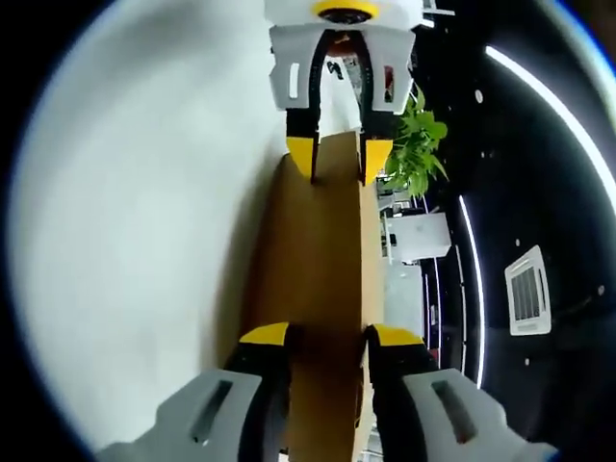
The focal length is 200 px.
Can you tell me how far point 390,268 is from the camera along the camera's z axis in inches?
40.00

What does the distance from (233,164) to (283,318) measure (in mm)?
126

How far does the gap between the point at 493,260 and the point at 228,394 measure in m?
3.860

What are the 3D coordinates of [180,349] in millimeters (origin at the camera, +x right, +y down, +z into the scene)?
(-85, 68, 83)

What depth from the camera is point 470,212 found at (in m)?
3.247

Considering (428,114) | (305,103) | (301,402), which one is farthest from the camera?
(428,114)

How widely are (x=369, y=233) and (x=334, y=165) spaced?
0.070 metres

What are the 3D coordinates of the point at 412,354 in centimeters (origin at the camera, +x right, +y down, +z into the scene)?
(3.8, 5.1, 6.9)

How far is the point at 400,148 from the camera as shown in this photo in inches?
20.86

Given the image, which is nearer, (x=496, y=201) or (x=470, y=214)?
(x=496, y=201)

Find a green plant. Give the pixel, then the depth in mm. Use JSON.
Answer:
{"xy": [414, 144], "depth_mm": 528}

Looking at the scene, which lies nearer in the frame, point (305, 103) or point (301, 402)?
point (301, 402)

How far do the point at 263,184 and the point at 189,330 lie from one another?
5.74 inches

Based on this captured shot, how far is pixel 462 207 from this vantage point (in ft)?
11.777

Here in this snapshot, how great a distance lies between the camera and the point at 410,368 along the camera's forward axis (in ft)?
0.198

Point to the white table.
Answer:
[135, 241]

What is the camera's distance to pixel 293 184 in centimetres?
18.5

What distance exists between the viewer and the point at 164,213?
90 millimetres

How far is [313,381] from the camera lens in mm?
92
